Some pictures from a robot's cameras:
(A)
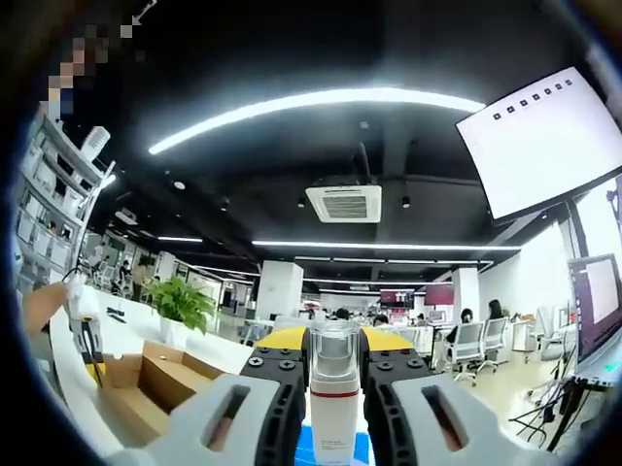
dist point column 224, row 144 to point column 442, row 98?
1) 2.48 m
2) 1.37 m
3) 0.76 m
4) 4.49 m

1

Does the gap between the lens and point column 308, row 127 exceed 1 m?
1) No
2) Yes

2

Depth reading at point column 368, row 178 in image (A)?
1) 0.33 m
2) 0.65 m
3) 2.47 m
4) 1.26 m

3

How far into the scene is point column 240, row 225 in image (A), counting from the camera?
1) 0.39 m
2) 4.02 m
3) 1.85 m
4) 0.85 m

2

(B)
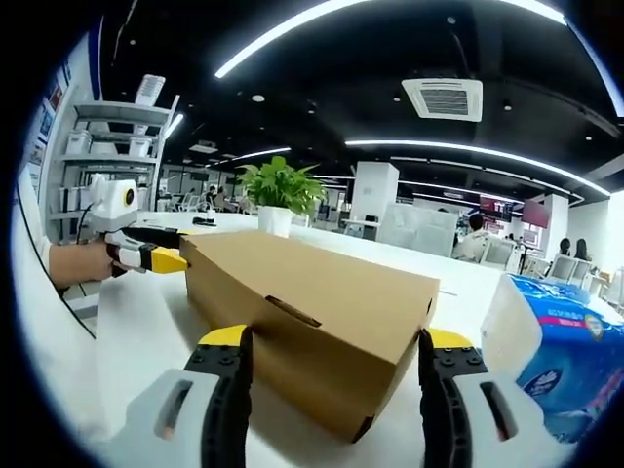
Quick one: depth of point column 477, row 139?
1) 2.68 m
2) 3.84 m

1

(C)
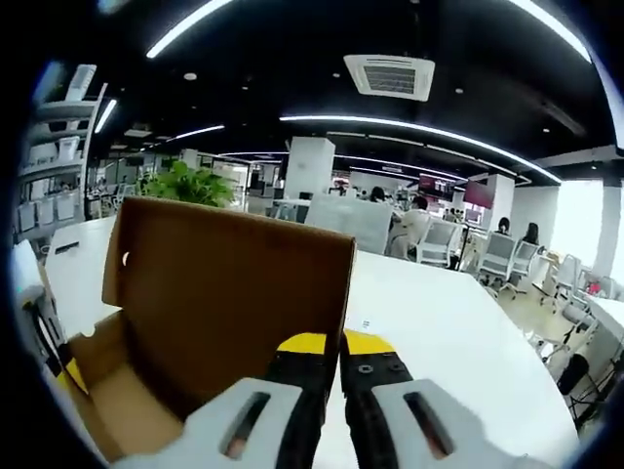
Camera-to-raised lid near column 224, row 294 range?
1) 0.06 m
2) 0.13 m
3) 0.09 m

2

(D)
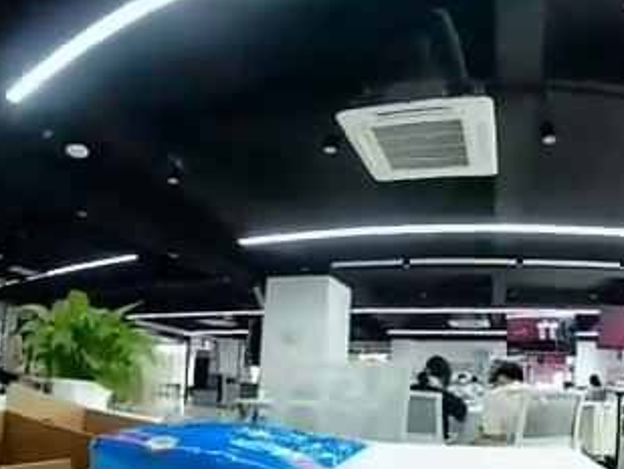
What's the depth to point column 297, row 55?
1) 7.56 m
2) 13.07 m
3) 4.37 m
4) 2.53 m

4

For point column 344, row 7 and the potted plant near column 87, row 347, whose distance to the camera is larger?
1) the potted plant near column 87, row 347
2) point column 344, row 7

2

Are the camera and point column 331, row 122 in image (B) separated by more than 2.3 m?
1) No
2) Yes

2

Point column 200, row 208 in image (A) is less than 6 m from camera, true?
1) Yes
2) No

1

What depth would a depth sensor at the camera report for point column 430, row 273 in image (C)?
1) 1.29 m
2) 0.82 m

2

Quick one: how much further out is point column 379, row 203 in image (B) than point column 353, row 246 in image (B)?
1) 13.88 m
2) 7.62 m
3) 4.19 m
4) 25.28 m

3

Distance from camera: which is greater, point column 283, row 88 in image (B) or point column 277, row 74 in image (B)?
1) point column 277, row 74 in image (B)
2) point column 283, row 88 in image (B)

2

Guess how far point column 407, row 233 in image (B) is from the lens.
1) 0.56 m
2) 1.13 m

2

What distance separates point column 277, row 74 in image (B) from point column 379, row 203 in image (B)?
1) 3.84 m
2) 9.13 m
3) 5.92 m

1

